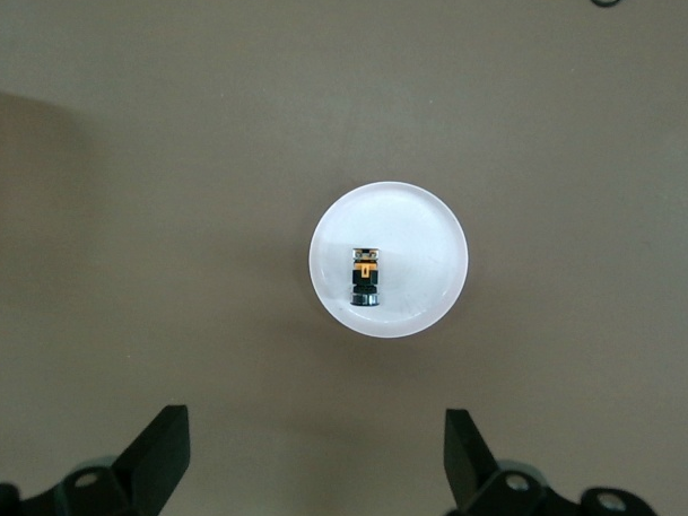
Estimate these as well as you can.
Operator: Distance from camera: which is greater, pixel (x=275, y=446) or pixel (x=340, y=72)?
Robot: pixel (x=275, y=446)
